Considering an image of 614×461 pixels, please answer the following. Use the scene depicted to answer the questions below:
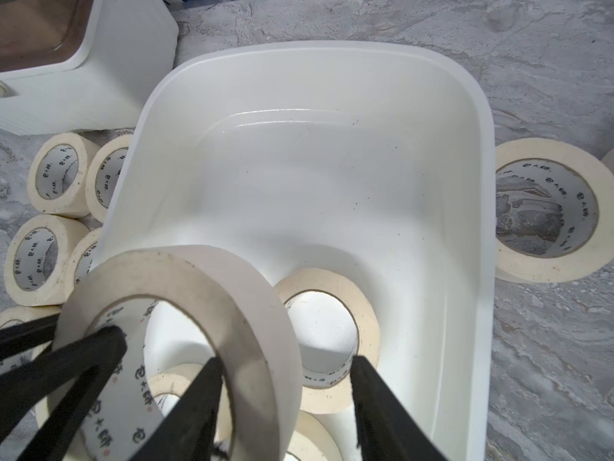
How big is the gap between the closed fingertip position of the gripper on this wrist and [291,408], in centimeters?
1.4

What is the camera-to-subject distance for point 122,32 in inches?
11.52

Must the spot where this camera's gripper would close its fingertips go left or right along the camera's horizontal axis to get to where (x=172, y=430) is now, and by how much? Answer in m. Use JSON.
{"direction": "left", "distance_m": 0.027}

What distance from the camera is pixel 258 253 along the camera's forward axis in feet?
0.993

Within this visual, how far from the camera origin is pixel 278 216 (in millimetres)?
307

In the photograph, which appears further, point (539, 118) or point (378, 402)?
point (539, 118)

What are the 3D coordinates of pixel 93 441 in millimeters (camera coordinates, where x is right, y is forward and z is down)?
(-100, 115, 92)

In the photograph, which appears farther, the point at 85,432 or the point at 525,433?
the point at 525,433

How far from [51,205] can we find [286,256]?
354 millimetres

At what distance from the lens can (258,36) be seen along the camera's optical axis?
0.371 metres

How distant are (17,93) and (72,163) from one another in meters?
0.107

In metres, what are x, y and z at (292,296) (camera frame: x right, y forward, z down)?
(-0.015, 0.251, 0.059)

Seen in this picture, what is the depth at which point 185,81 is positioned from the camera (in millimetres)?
284

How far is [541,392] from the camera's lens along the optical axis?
238 mm

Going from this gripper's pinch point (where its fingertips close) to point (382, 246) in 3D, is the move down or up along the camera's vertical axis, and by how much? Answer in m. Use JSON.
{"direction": "up", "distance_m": 0.034}

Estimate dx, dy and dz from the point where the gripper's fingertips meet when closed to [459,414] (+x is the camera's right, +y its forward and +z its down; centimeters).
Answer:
(10.4, 8.0, 6.2)

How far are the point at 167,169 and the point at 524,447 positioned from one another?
0.435 metres

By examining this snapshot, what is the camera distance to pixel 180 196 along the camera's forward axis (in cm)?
33.6

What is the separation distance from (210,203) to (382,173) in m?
0.214

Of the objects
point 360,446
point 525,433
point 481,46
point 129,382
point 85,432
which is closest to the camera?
point 360,446

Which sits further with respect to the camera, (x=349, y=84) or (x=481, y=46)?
(x=481, y=46)

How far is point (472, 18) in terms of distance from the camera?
1.047 feet

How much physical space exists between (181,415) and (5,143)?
642 mm

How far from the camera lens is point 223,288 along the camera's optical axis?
88 millimetres

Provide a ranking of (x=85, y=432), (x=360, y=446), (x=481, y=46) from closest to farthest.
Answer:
(x=360, y=446), (x=85, y=432), (x=481, y=46)

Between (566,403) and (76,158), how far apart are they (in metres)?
0.646

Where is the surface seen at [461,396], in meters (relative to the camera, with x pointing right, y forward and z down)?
(0.100, 0.178, 0.101)
